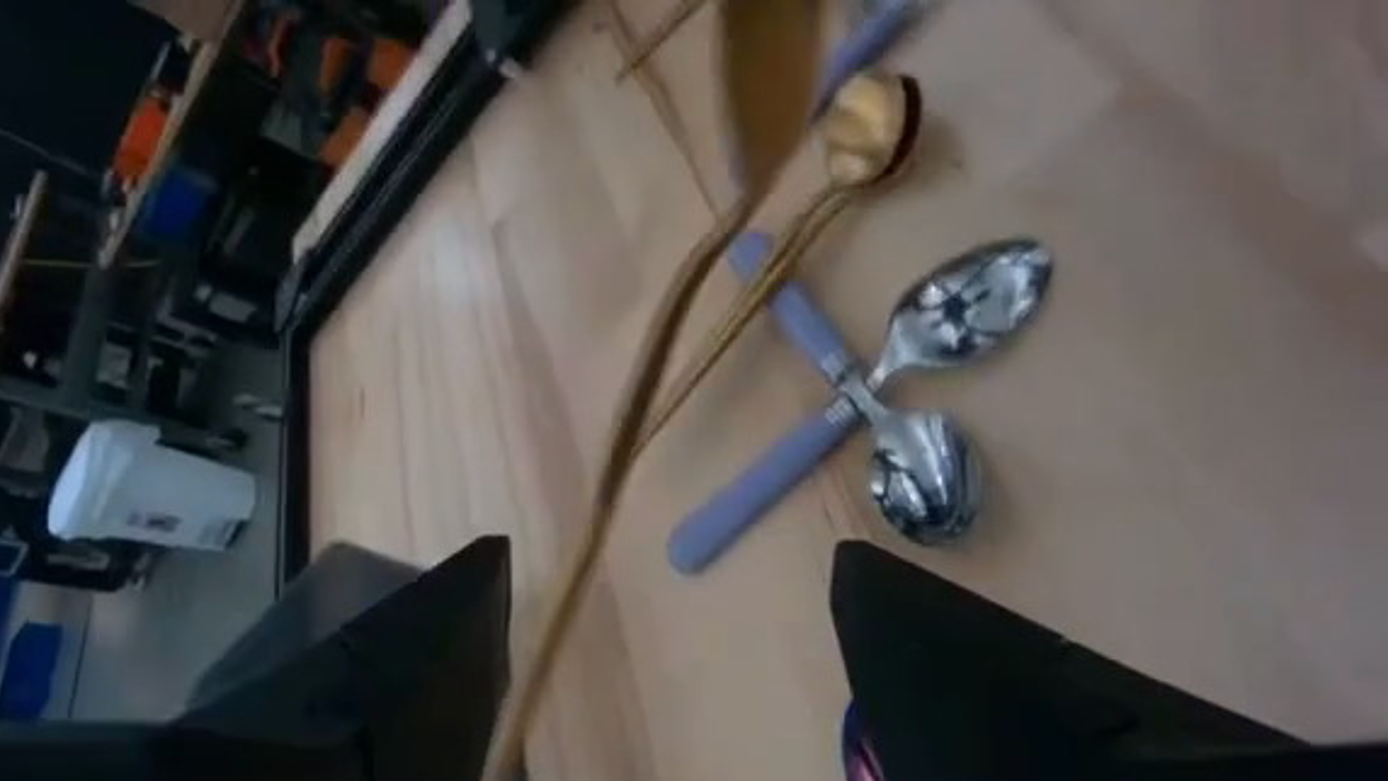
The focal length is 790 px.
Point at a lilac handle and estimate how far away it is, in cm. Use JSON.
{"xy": [712, 529], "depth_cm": 29.6}
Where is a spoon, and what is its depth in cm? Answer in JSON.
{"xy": [969, 304], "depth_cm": 24.7}
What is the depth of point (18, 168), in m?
3.884
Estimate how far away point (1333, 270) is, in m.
0.188
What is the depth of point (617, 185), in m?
0.417
